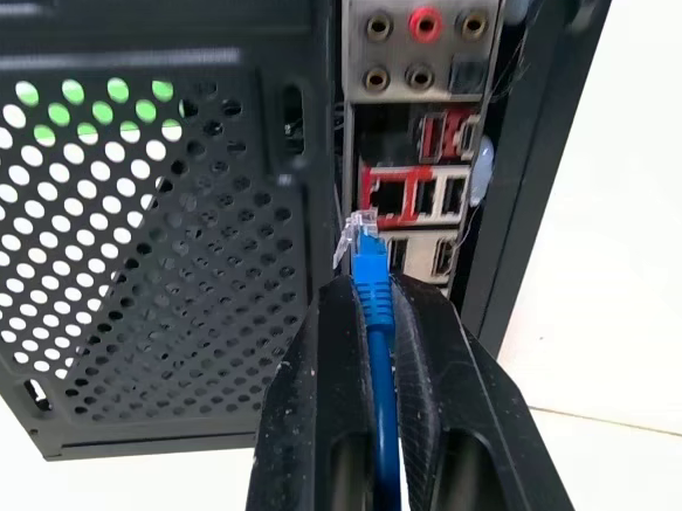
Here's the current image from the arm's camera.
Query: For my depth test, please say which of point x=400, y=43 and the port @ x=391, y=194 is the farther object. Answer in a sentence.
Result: The port @ x=391, y=194 is farther.
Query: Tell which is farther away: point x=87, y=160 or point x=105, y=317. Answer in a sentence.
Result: It's point x=105, y=317.
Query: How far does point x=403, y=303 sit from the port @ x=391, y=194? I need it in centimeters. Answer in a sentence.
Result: I get 5.1 centimeters.
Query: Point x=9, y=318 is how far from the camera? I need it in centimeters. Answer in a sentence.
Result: It's 13.5 centimeters away.
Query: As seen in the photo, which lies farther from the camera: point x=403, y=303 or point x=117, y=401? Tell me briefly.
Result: point x=117, y=401
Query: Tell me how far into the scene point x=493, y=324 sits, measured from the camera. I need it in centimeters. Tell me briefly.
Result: 18.2 centimeters from the camera.
